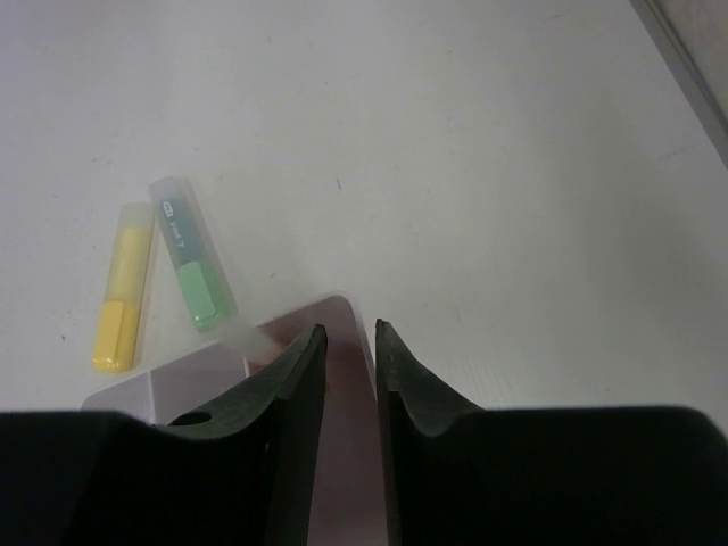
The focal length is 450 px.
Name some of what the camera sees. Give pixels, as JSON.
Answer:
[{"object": "tray", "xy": [347, 398]}]

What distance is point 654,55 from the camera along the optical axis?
0.351 meters

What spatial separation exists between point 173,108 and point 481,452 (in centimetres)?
38.6

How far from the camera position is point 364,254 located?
0.310 metres

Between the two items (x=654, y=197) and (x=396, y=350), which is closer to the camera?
(x=396, y=350)

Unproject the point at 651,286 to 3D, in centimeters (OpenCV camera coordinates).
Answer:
(18.8, 0.6, 29.4)

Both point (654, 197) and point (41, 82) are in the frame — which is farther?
point (41, 82)

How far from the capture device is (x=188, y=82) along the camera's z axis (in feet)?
1.188

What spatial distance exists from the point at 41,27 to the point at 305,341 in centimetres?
44.2

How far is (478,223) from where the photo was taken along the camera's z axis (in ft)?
1.026

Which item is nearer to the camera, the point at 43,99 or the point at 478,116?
the point at 478,116

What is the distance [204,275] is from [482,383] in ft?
0.631

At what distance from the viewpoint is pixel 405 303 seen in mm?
298

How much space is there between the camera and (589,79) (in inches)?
13.63

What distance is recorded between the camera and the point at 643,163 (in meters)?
0.322

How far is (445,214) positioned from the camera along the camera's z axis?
0.316 meters

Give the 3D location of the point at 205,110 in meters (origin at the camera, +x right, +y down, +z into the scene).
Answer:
(-0.127, -0.131, 0.353)

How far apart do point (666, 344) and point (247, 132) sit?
32.7 centimetres
